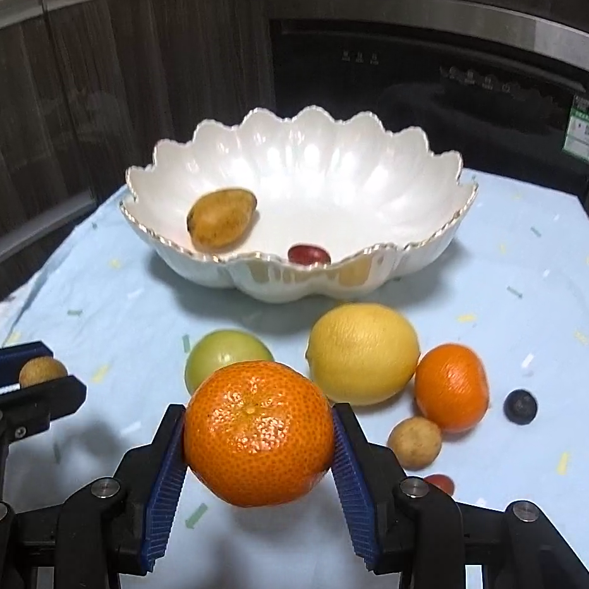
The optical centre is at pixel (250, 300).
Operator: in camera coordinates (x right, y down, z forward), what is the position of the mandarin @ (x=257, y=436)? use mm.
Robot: (0, 30, 92)
